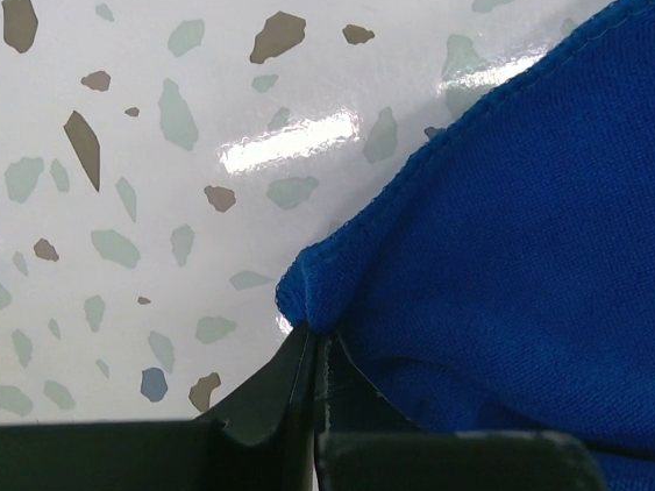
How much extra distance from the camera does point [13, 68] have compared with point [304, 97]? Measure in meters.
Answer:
My estimate is 0.025 meters.
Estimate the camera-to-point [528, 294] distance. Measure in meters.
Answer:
I'd say 0.126 meters.
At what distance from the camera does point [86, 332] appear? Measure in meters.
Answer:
Roughly 0.180 meters from the viewpoint.
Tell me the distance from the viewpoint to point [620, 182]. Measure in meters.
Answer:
Point [620, 182] sits about 0.113 meters away.
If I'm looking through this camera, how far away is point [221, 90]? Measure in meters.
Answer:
Depth: 0.142 meters.
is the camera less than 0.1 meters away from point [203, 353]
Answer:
Nope.
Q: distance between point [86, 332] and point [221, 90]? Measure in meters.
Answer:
About 0.110 meters apart.
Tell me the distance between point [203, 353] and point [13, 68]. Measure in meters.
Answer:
Just about 0.119 meters.
